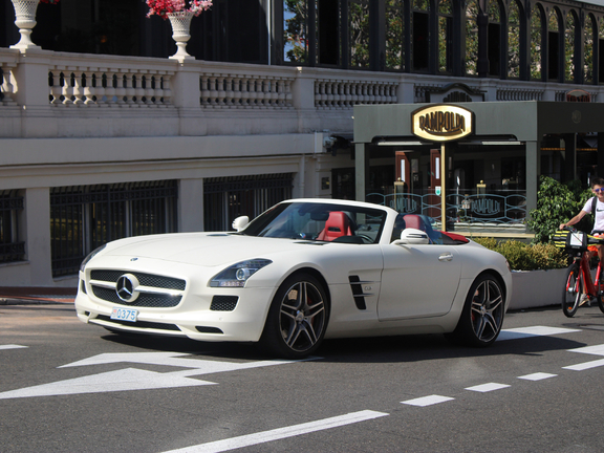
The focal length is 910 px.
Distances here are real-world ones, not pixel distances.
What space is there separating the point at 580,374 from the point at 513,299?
6289 mm

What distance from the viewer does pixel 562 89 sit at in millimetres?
30227

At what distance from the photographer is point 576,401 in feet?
23.0

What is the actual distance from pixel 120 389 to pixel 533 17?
2542 centimetres

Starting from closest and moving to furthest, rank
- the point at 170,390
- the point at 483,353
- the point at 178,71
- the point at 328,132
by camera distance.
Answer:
the point at 170,390 < the point at 483,353 < the point at 178,71 < the point at 328,132

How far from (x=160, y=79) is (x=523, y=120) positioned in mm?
6589

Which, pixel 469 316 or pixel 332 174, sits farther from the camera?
pixel 332 174

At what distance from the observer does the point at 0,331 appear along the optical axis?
28.9ft

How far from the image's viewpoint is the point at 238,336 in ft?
24.3

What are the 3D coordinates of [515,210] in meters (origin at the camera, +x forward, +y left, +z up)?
(16.83, -3.92, 0.30)

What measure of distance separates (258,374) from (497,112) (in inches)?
435

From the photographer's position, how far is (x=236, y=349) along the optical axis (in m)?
8.27

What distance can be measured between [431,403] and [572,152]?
13479mm

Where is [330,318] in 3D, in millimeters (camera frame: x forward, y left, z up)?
(8095, -255, -812)

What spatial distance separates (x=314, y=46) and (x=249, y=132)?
4.10m

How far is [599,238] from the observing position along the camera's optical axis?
1350 centimetres

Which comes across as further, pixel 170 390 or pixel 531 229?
pixel 531 229

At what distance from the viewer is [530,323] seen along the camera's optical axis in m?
12.4

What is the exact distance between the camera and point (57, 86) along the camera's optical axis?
46.1ft

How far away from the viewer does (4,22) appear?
63.6 feet

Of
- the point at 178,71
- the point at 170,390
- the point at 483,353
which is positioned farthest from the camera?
the point at 178,71

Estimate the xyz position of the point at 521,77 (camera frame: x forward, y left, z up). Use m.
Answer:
(28.74, -6.90, 4.69)

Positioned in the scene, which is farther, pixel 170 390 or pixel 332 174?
pixel 332 174
